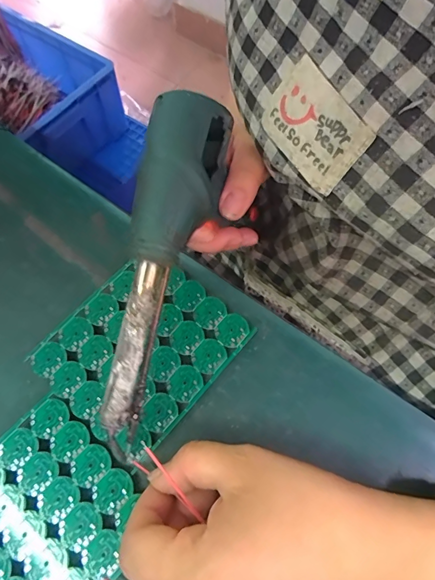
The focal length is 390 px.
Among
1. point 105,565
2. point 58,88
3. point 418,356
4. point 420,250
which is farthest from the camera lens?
point 58,88

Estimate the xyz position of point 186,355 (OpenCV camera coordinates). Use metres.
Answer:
(-0.019, 0.040, 0.235)

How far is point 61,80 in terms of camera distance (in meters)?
0.900

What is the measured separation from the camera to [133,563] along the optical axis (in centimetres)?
15.5

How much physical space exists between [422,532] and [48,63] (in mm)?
1105

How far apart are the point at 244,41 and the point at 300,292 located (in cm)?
17.4

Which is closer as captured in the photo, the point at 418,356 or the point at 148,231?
the point at 148,231

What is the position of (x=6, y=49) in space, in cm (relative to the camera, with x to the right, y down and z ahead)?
(-52.3, -59.4, 95.4)

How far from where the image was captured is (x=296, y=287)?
0.307 m

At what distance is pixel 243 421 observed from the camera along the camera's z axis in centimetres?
22.6

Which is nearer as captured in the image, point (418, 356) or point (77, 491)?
point (77, 491)

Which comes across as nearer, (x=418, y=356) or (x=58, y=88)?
(x=418, y=356)

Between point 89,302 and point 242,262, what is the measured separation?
0.144 meters

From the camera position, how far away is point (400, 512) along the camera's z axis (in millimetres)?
161

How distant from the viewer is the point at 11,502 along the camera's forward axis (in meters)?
0.203

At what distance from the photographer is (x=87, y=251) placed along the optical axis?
27.3 centimetres

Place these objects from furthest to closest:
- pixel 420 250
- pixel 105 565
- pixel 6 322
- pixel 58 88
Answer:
pixel 58 88 → pixel 6 322 → pixel 105 565 → pixel 420 250

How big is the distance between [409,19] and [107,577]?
0.279m

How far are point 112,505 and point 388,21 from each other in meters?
0.256

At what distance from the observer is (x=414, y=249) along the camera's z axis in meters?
0.171

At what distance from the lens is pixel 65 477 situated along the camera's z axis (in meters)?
0.207

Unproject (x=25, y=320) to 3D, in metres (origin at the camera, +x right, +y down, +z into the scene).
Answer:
(-0.126, 0.020, 0.254)

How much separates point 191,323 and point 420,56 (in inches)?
6.87
